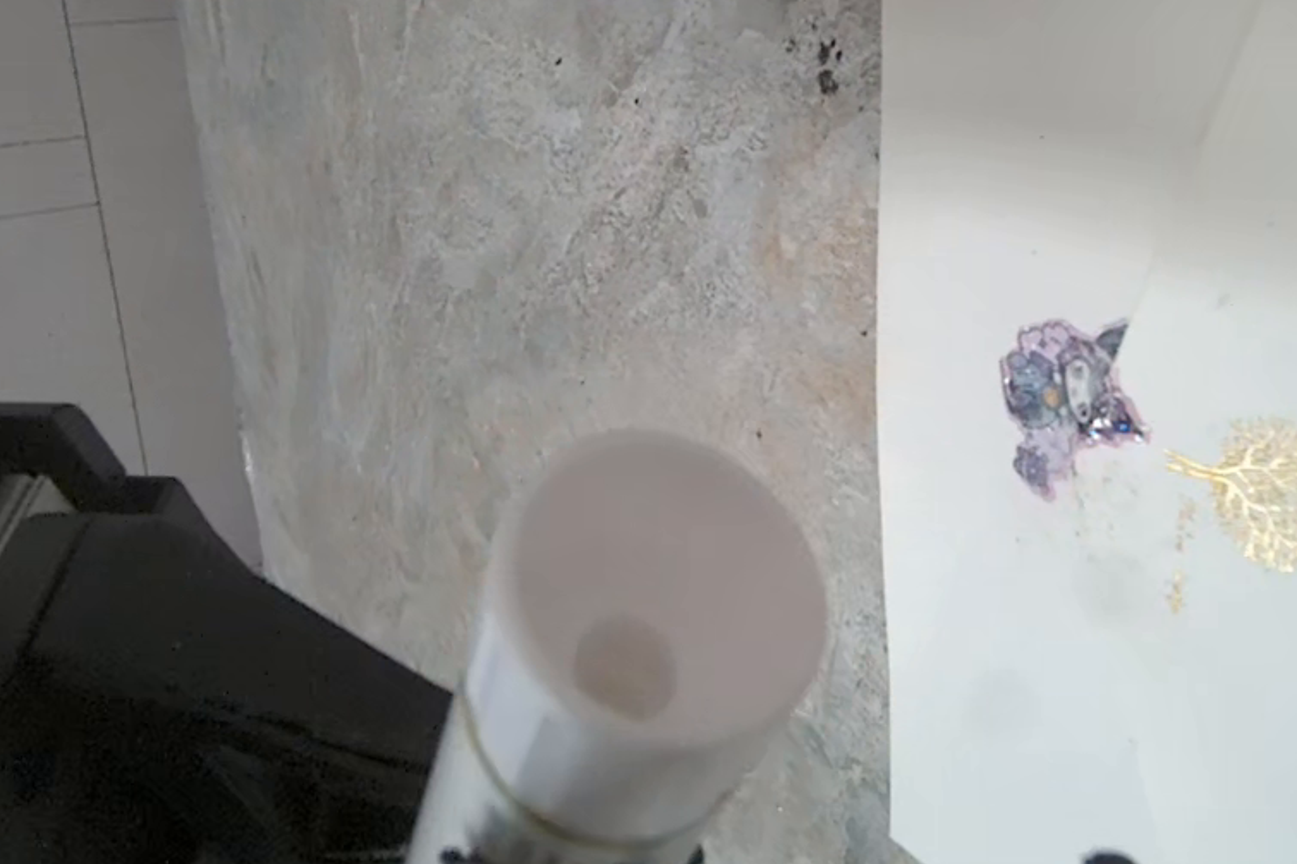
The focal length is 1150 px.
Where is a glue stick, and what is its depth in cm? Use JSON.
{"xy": [578, 713], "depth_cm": 7.9}
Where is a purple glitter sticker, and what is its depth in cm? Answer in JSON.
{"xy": [1071, 406], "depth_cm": 21.8}
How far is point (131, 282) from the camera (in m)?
0.70
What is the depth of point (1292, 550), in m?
0.19
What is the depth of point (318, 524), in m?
0.60
